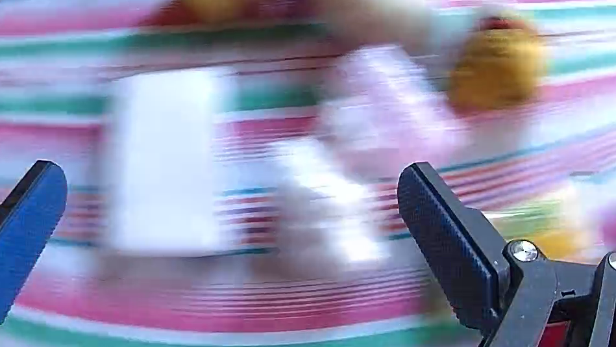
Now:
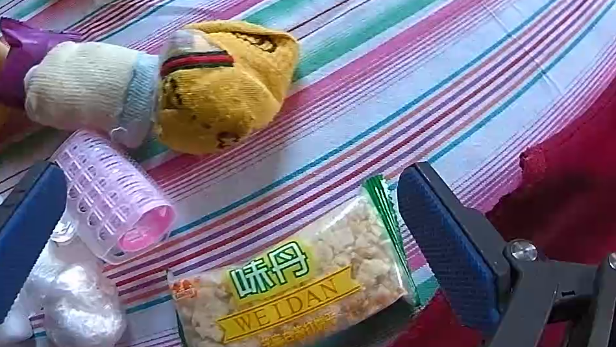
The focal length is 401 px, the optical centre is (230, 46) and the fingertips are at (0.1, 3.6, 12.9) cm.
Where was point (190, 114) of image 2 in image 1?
[504, 69]
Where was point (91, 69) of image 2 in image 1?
out of view
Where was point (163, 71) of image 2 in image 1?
[485, 25]
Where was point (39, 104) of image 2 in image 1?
[343, 4]
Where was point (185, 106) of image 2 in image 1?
[505, 61]
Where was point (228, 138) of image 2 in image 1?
[505, 101]
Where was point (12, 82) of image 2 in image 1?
out of view
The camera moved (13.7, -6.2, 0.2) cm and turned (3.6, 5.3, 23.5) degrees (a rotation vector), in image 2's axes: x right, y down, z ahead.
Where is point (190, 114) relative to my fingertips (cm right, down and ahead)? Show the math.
Same point in image 1: (504, 69)
Lens distortion: too large to triangulate
Depth by eye ≈ 17.5 cm
Right of the camera = (x − centre x) × depth / focal length = (190 − 230) × 17.5 / 401 = -1.7 cm
Down from the camera = (y − centre y) × depth / focal length = (114 − 46) × 17.5 / 401 = 3.0 cm
Offset = (right, down, depth) − fingertips = (-1.7, 3.0, 17.5) − (0.1, 3.6, 12.9) = (-1.8, -0.6, 4.6) cm
Would closing now pinch that exact spot? no
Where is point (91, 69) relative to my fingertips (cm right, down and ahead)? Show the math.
Same point in image 1: out of view, so can't triangulate
Depth by eye ≈ 20.6 cm
Right of the camera ≈ -7.5 cm
Down from the camera ≈ 1.3 cm
Offset = (right, down, depth) − fingertips = (-7.5, 1.3, 20.6) − (0.1, 3.6, 12.9) = (-7.6, -2.3, 7.7) cm
Would closing now pinch that exact spot? no
